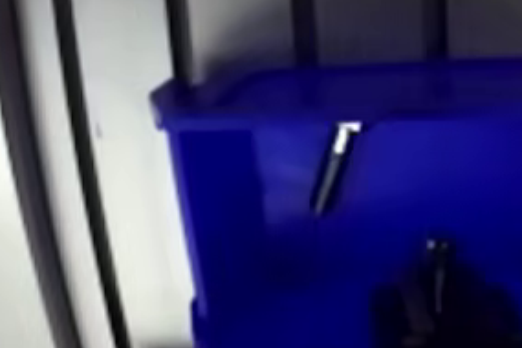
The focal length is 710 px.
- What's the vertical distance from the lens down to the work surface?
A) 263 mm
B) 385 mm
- A
